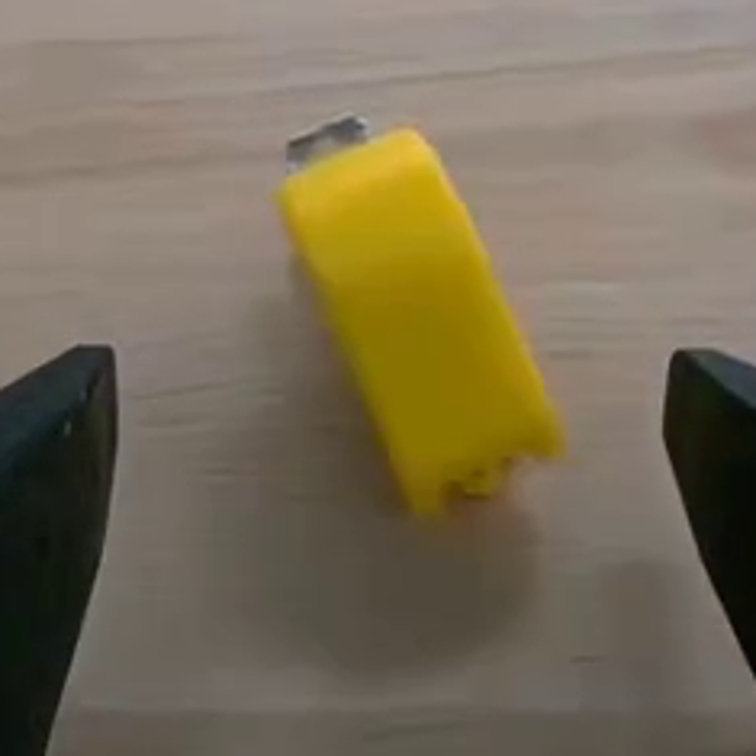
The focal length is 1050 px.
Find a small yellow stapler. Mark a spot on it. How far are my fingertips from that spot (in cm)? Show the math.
Where the fingertips would meet: at (390, 407), depth ≈ 11.0 cm
Small yellow stapler: at (419, 320), depth ≈ 10.7 cm
Ahead = object depth − fingertip depth = 10.7 − 11.0 = -0.3 cm
Right of the fingertips ≈ 0.3 cm
Down from the fingertips ≈ -0.9 cm
Distance = √(ahead² + right² + down²) = √((-0.3)² + 0.3² + (-0.9)²) = 1.0 cm
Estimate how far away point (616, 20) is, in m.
0.143
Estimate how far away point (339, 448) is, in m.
0.123
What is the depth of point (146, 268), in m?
0.135
